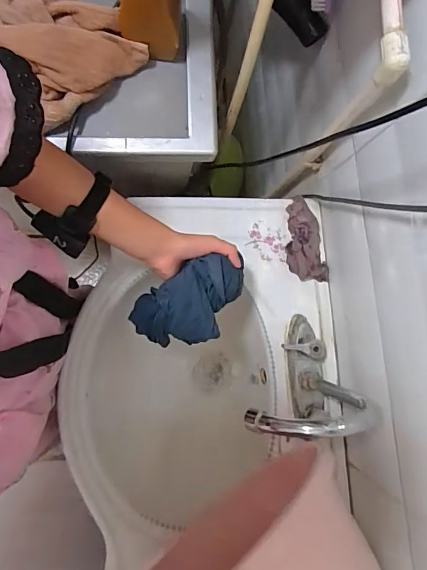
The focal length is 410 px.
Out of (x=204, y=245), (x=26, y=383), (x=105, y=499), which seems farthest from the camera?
(x=105, y=499)

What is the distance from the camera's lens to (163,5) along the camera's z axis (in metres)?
0.477

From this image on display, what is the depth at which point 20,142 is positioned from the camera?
12.14 inches

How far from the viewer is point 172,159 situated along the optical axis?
1.856ft

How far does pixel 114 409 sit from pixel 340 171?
52.3cm

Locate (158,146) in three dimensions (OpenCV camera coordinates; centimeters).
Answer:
(-7.9, -20.2, 55.5)

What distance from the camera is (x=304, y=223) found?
0.700 metres

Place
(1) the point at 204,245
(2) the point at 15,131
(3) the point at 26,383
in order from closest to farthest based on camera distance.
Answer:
(2) the point at 15,131
(3) the point at 26,383
(1) the point at 204,245

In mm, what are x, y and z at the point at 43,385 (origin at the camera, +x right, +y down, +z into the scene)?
(-205, 113, 507)

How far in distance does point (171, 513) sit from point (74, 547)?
33.1 centimetres

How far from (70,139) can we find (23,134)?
25.0 cm

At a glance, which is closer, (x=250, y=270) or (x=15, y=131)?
(x=15, y=131)

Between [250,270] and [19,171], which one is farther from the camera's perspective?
[250,270]

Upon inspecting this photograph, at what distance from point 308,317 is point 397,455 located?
22.4cm

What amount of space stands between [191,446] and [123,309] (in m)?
0.256

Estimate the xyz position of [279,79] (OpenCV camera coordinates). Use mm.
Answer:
(160, -508, 934)

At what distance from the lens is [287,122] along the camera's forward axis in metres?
0.985

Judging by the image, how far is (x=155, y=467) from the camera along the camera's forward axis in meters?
0.708

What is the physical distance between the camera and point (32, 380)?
0.478 m

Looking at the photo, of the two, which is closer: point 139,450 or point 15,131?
point 15,131

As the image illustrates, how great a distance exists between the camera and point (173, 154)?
1.844 feet

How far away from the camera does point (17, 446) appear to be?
481 mm

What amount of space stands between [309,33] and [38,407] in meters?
0.693
